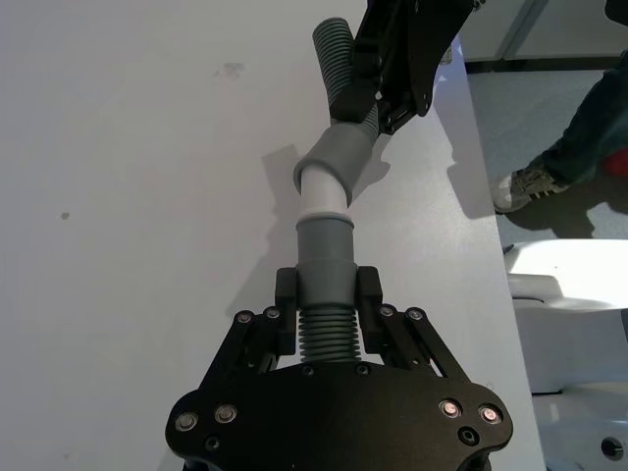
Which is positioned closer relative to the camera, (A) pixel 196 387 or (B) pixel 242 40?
(A) pixel 196 387

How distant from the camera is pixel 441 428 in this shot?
0.101 metres

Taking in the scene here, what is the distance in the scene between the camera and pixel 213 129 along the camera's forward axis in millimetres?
339

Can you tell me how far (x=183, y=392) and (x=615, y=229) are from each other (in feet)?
4.694

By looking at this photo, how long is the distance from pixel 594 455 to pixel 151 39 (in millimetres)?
864

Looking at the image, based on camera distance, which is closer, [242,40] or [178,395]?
[178,395]

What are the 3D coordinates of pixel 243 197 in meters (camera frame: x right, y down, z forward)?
(-0.056, -0.032, 0.313)

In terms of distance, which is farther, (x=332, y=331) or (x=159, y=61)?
(x=159, y=61)

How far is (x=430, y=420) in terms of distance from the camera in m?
0.103

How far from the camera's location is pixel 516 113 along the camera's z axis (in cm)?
132.4

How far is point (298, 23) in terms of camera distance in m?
0.385

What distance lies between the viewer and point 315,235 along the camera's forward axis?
17.5 cm

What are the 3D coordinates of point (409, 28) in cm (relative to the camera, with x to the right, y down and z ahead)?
(5.2, -11.1, 20.5)

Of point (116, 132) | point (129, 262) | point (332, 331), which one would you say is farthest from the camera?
point (116, 132)

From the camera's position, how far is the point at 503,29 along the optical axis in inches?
46.53

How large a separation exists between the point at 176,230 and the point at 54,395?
130mm

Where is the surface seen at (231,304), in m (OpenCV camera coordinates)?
(-0.058, 0.048, 0.273)

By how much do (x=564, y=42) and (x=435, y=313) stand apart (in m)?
1.406

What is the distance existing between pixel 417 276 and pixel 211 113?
227 millimetres

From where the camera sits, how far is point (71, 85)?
0.341 m

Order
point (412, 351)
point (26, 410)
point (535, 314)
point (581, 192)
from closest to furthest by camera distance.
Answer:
point (412, 351)
point (26, 410)
point (535, 314)
point (581, 192)

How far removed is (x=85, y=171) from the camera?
1.002 ft

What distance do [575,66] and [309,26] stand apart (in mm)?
1431
